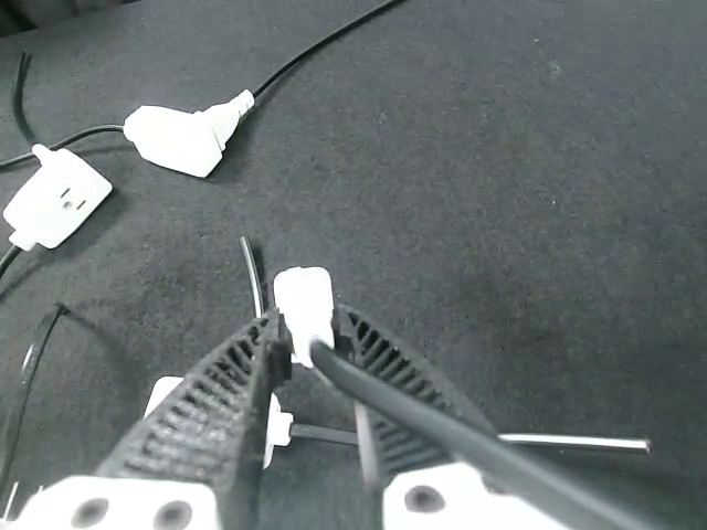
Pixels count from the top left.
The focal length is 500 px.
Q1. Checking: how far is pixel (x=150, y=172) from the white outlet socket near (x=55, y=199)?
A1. 0.051 meters

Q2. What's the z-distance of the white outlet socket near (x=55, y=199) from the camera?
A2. 0.265 meters

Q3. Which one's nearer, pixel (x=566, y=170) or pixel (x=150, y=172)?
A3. pixel (x=566, y=170)

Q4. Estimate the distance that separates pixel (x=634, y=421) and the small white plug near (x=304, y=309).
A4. 0.140 meters

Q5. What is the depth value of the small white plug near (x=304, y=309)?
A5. 0.120 meters

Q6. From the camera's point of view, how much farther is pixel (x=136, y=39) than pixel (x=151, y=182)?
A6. 0.071 meters

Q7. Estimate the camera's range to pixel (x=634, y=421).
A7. 0.184 meters

